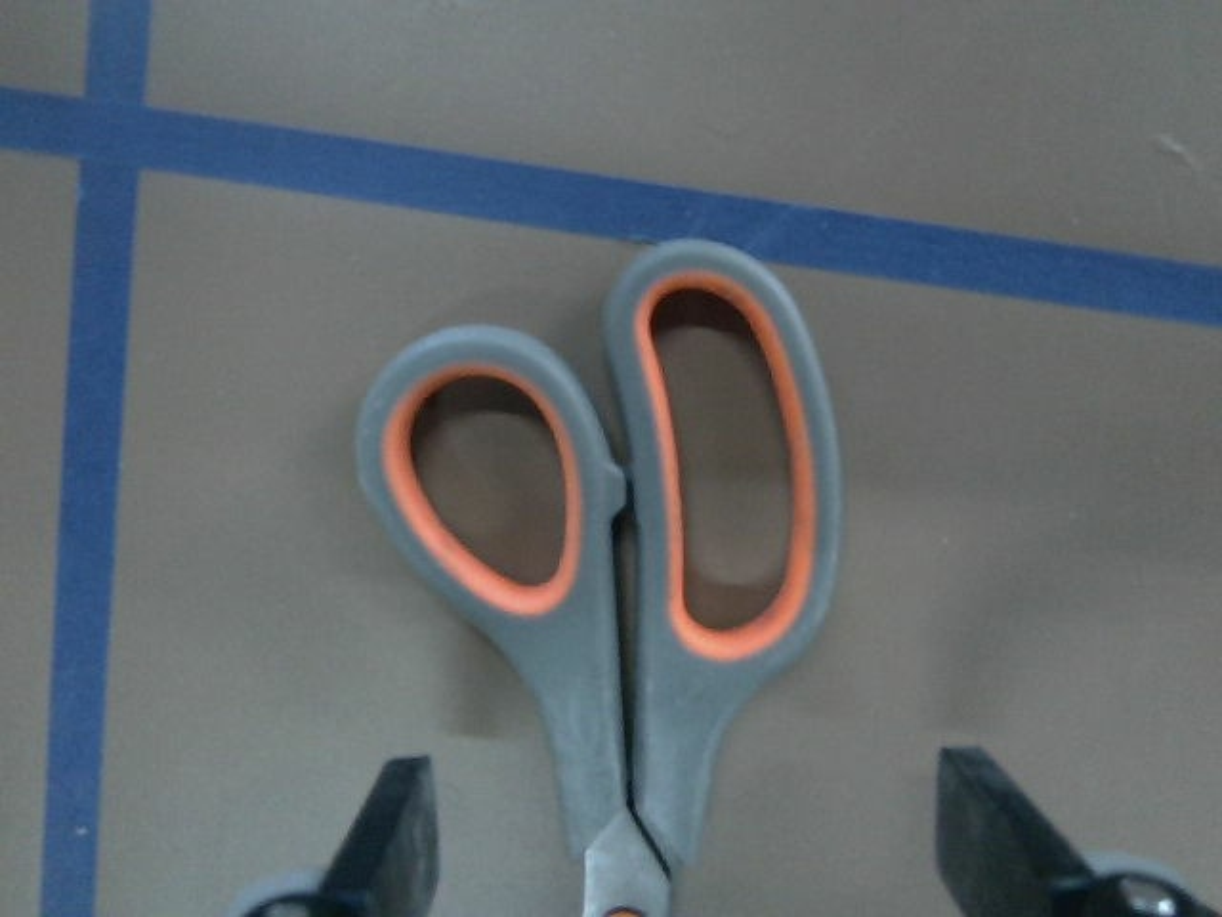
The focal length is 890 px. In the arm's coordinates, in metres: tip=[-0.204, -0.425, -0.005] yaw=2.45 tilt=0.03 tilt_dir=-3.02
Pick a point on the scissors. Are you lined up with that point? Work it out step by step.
Scissors: pixel (634, 803)
Going straight down, the gripper lands at: (680, 780)
Error right in the image ≈ -0.008 m
Error up in the image ≈ -0.001 m
Image right, in the arm's axes = (cos(yaw), sin(yaw)) = (cos(2.45), sin(2.45)) = (-0.770, 0.638)
Image up, in the arm's axes = (-sin(yaw), cos(yaw)) = (-0.638, -0.770)
Move = error right × image right + error up × image up = -0.008 × (-0.770, 0.638) + (-0.001) × (-0.638, -0.770) = (0.007, -0.004) m
Target = tip + move = (-0.204, -0.425) + (0.007, -0.004) = (-0.197, -0.429) m
Distance to move = √(0.007² + (-0.004)²) = 0.008 m
Lined up (within 0.02 m)? 0.008 < 0.02, so yes
